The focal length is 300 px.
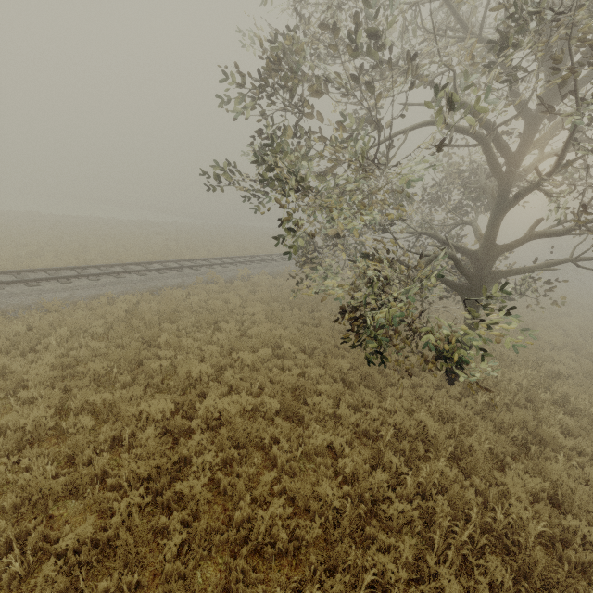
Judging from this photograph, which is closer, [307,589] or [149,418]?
[307,589]

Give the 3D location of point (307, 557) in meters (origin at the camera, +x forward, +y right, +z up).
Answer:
(4.54, 0.16, -4.00)

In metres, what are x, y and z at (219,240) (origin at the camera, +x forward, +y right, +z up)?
(33.25, -8.68, 6.29)

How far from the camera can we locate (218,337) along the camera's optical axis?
10.3 m

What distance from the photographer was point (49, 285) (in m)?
12.0

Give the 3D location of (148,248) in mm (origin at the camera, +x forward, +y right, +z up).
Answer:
(22391, -11160, 3603)

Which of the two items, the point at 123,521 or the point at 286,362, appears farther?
the point at 286,362

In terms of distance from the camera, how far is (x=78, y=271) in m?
14.3

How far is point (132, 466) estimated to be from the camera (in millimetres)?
4926

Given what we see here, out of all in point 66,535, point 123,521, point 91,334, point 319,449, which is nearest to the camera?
point 66,535

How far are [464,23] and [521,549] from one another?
36.4 ft

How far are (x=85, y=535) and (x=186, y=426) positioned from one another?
7.65 ft

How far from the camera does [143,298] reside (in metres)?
13.2

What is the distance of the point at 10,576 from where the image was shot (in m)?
3.76

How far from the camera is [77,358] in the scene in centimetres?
836

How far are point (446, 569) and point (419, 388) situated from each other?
5.17 metres

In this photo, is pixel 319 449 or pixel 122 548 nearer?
pixel 122 548

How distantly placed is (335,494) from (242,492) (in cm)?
164

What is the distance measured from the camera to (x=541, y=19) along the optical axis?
3832 millimetres

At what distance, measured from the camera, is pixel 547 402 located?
28.3 feet

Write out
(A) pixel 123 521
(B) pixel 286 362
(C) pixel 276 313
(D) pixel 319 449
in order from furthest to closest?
(C) pixel 276 313 > (B) pixel 286 362 > (D) pixel 319 449 > (A) pixel 123 521
